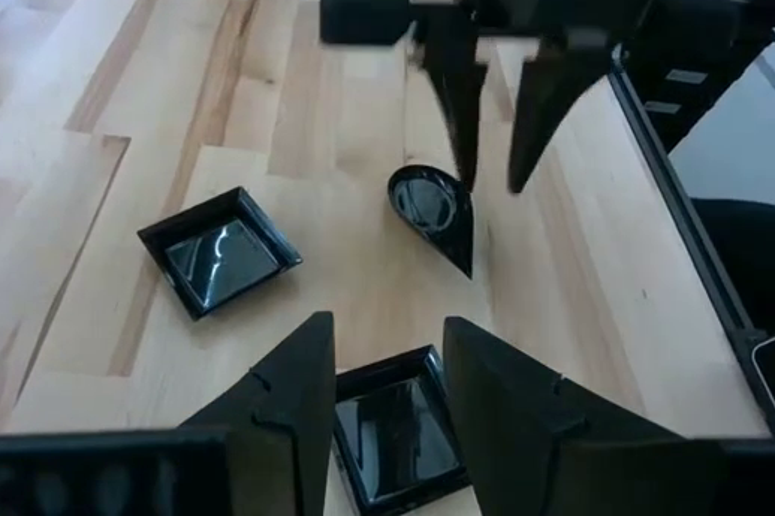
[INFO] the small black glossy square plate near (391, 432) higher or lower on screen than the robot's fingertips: Lower.
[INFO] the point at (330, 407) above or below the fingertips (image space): Below.
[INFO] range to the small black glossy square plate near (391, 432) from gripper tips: 0.128 m.
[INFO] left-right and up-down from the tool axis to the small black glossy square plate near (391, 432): 0.008 m right, 0.097 m down.
